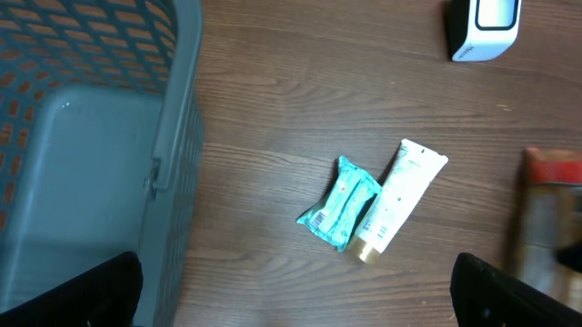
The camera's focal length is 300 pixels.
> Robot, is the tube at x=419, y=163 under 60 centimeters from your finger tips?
yes
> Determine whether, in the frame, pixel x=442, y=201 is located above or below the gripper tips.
above
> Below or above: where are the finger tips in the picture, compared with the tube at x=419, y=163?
below
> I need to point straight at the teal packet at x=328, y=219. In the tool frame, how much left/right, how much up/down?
right by 5.4 centimeters, down by 19.7 centimeters
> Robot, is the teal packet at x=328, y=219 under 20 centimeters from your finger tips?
no
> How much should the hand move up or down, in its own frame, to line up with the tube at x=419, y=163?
down by 12.9 centimeters
